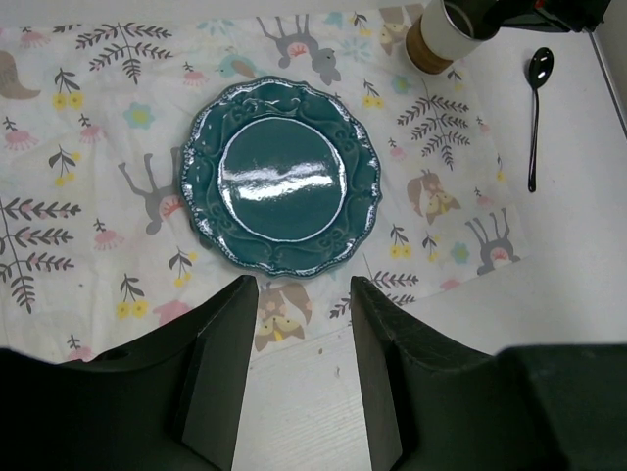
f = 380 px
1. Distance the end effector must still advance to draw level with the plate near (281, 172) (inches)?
8.7
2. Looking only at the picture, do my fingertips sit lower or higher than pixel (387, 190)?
lower
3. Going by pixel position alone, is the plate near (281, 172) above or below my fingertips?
above
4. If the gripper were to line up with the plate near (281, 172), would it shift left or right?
left
